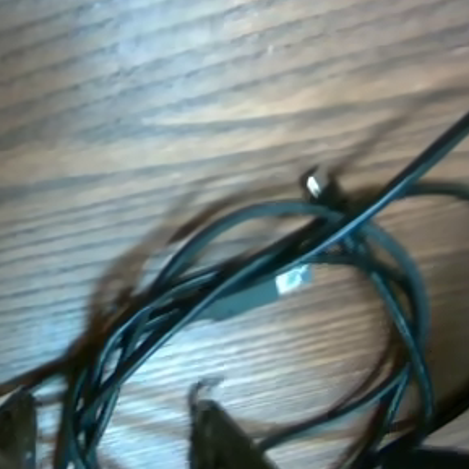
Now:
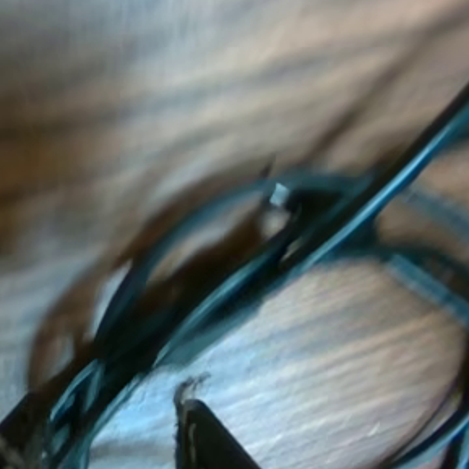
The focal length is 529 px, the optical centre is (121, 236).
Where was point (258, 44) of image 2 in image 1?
[321, 91]
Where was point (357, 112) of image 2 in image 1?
[378, 144]
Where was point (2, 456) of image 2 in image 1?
on the gripper
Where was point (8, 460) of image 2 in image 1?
on the gripper
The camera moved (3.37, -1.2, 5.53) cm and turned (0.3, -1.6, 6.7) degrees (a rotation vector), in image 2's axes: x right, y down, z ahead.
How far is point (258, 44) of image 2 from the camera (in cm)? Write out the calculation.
Match in image 1: (321, 91)
Lens distortion: small
With the camera's turn undone = (321, 91) rotated by (-0.3, 1.6, -6.7) degrees = (319, 69)
Shift in x = 319 - 258 = 61 px
Pixels from centre = 319 - 121 = 198 px
Depth = (focal length · move right - pixels from centre · move ahead) / shift = (529 · 3.37 - 198 · 5.53) / 61 = (1782.73 - 1094.94) / 61 = 687.79 / 61 = 11.3 cm
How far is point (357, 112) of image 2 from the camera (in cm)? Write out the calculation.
Match in image 1: (378, 144)
Lens distortion: small
With the camera's turn undone = (378, 144) rotated by (-0.3, 1.6, -6.7) degrees = (384, 115)
Shift in x = 384 - 357 = 27 px
Pixels from centre = 384 - 121 = 263 px
Depth = (focal length · move right - pixels from centre · move ahead) / shift = (529 · 3.37 - 263 · 5.53) / 27 = (1782.73 - 1454.39) / 27 = 328.34 / 27 = 12.2 cm
